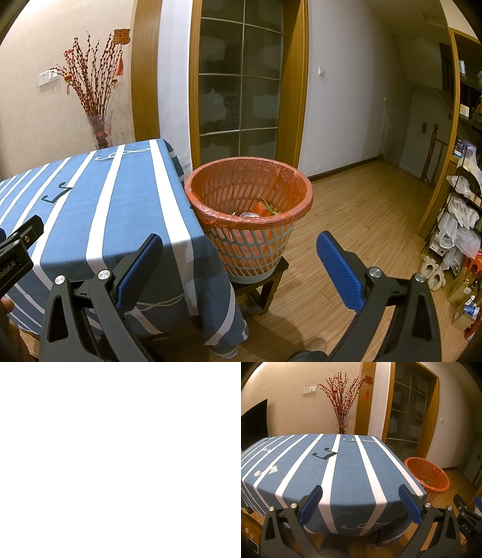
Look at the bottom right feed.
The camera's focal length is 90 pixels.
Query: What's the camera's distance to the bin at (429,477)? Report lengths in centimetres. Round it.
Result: about 46 cm
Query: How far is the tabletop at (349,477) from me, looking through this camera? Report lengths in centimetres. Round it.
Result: about 27 cm
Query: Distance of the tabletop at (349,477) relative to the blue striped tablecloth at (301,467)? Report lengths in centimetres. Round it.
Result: about 17 cm
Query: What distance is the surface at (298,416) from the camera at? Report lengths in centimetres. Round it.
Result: about 87 cm
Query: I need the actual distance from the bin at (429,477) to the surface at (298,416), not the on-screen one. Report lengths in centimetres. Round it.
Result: about 143 cm
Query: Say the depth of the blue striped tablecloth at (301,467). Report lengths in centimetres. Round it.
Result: about 27 cm
